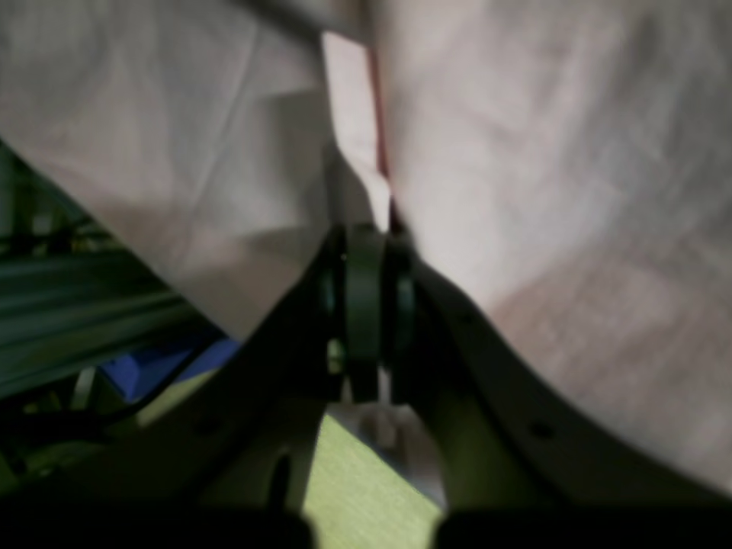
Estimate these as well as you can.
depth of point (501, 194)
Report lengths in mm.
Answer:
132 mm.
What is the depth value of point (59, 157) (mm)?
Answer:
200 mm.
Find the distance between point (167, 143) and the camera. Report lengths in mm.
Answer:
175 mm.
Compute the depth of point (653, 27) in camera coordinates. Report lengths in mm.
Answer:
110 mm.
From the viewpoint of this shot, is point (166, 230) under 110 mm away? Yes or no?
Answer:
No.
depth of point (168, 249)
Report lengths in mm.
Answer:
180 mm.
